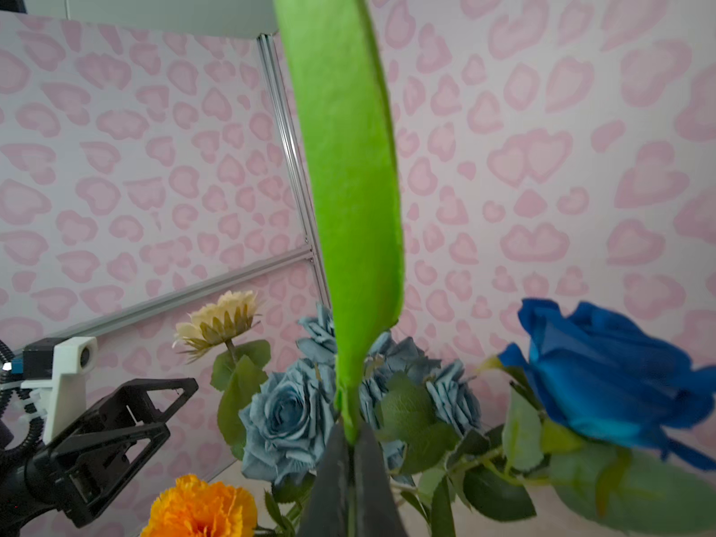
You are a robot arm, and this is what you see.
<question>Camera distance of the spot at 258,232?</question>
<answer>The camera is 83.2 cm from the spot at 258,232.</answer>
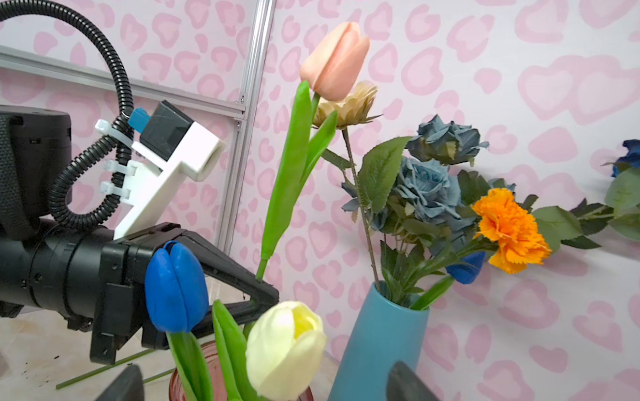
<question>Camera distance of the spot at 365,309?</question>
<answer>The camera is 43.4 cm from the spot at 365,309.</answer>
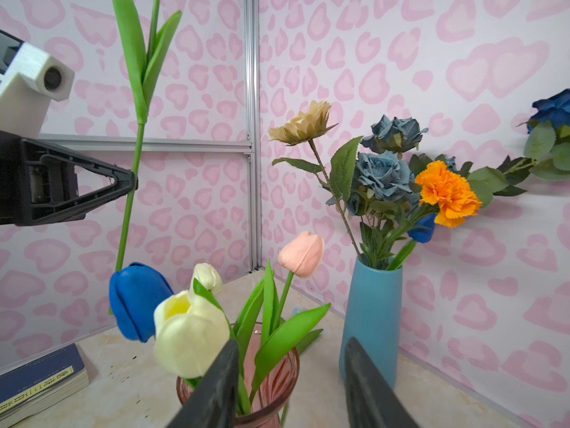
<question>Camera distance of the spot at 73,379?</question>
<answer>The camera is 40.9 cm from the spot at 73,379.</answer>
